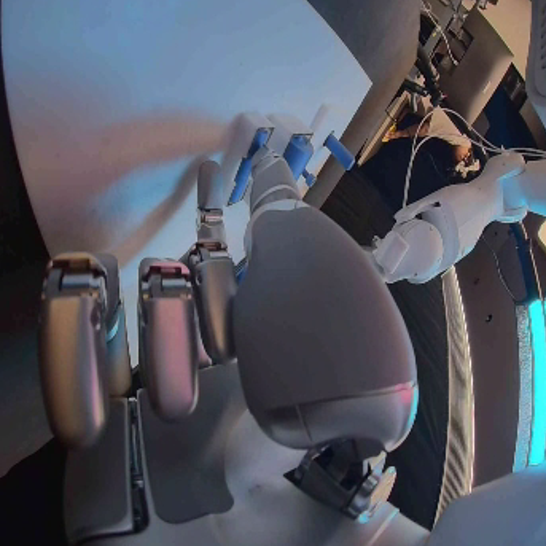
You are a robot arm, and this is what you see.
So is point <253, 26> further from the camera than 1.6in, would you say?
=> yes
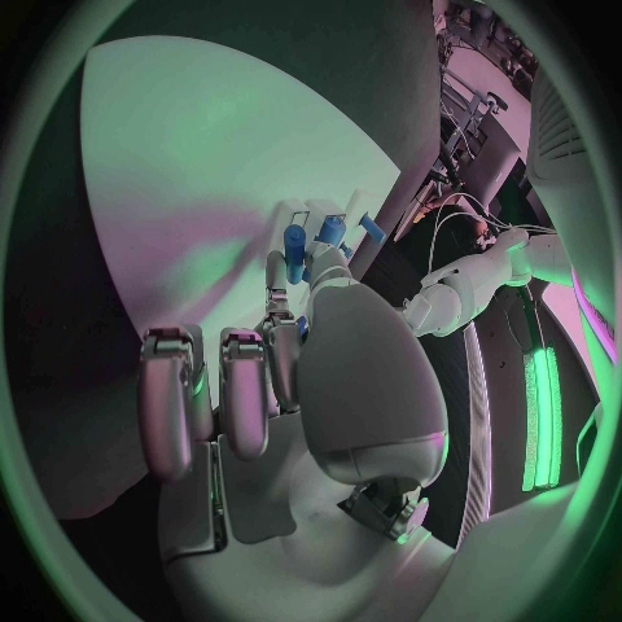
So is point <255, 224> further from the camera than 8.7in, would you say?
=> no
